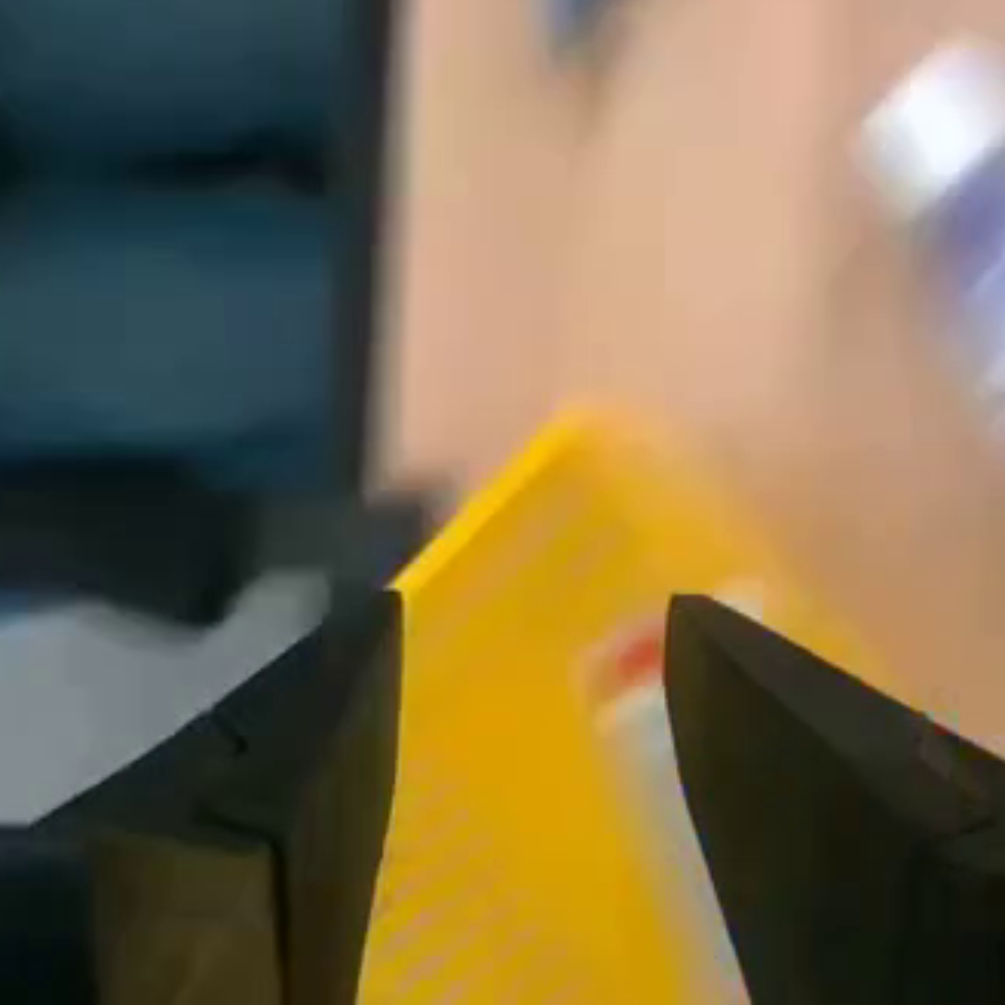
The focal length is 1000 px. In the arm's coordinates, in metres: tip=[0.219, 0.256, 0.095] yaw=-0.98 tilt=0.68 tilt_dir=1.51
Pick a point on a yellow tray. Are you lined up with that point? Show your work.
Yellow tray: at (546, 730)
Spot straight below the gripper: (796, 568)
Offset right in the image ≈ -0.037 m
Offset up in the image ≈ -0.030 m
Image right, in the arm's axes = (cos(yaw), sin(yaw)) = (cos(-0.98), sin(-0.98)) = (0.557, -0.830)
Image up, in the arm's axes = (-sin(yaw), cos(yaw)) = (0.830, 0.557)
Move = offset right × image right + offset up × image up = -0.037 × (0.557, -0.830) + (-0.030) × (0.830, 0.557) = (-0.046, 0.014) m
New position = tip + move = (0.219, 0.256) + (-0.046, 0.014) = (0.173, 0.270) m
Distance to move = √((-0.046)² + 0.014²) = 0.048 m
Lined up (within 0.02 m)? 0.048 ≥ 0.02, so no
